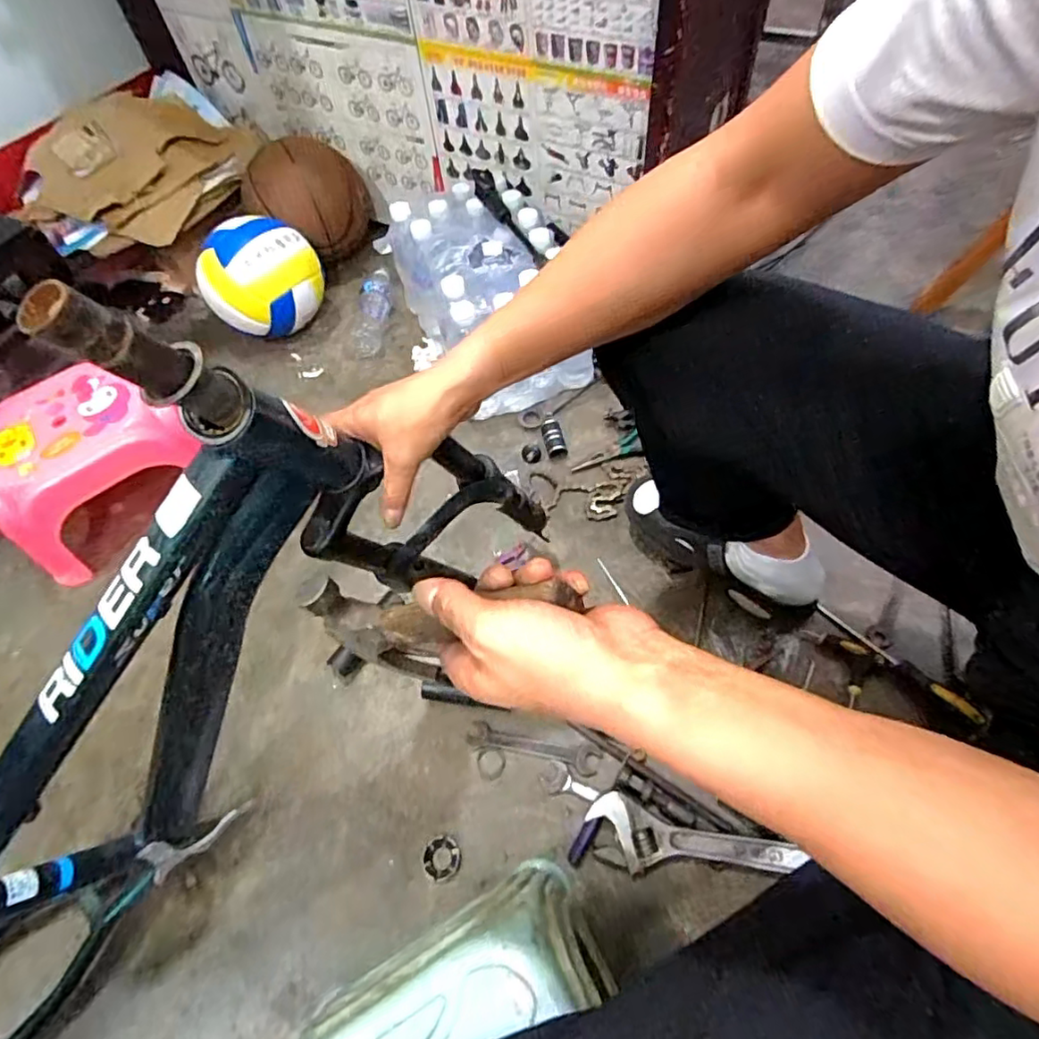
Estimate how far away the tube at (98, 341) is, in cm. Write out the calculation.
Edges: (24, 296), (195, 382)
Physical size ≈ 9.9 cm
Size in pixels = √((195 - 24)² + (382 - 296)²) = 191 px
Focal length ≈ 600 px
Distance from the camera = focal length × physical size / size in pixels = 600 × 9.9 / 191 = 31.1 cm
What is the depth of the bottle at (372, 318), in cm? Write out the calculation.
Edges: (379, 268), (370, 358)
Physical size ≈ 17.4 cm
Size in pixels = √((379 - 370)² + (358 - 268)²) = 90 px
Distance from the camera = focal length × physical size / size in pixels = 600 × 17.4 / 90 = 116.0 cm
